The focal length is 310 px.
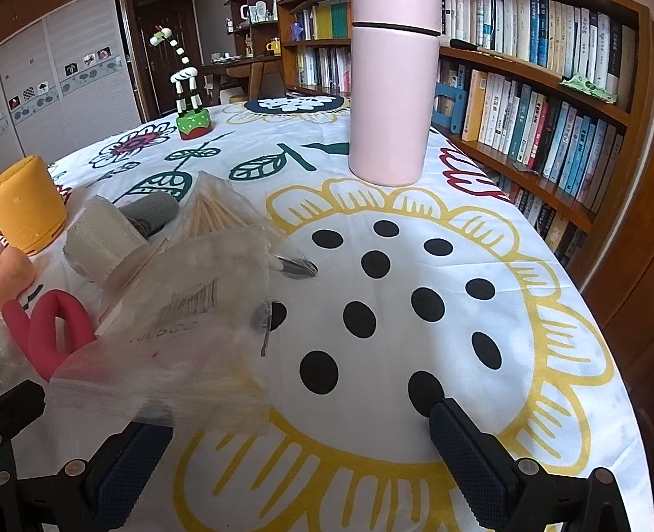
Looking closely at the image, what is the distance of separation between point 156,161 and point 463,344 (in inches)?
13.65

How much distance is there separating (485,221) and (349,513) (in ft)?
0.68

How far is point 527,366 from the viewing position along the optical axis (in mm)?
123

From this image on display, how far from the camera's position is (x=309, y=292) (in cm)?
15.7

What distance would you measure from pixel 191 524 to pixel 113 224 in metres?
0.15

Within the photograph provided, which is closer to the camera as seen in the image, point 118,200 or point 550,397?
point 550,397

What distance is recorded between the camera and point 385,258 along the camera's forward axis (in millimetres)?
176

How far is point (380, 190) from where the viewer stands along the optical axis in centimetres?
23.4

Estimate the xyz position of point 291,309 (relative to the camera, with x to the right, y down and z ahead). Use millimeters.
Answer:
(-17, 21, 149)

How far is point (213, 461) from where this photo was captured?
95 millimetres

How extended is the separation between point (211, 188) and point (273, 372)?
0.12m

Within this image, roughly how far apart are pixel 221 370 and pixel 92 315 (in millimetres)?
118

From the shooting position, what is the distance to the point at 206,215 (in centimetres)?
17.3

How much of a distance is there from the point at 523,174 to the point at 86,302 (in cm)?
79.8

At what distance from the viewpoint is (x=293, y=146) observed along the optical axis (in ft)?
0.99

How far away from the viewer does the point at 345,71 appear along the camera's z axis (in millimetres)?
1152

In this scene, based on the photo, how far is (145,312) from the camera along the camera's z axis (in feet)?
0.41

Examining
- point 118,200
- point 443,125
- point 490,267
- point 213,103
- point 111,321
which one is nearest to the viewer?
point 111,321

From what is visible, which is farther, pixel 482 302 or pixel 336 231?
pixel 336 231

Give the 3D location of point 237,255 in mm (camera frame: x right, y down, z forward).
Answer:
(-40, -5, 139)

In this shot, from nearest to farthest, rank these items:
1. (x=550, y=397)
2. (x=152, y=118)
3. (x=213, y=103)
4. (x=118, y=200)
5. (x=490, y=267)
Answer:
(x=550, y=397)
(x=490, y=267)
(x=118, y=200)
(x=213, y=103)
(x=152, y=118)

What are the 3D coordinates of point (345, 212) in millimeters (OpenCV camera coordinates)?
(12, -36, 209)

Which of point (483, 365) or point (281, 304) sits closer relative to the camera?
point (483, 365)
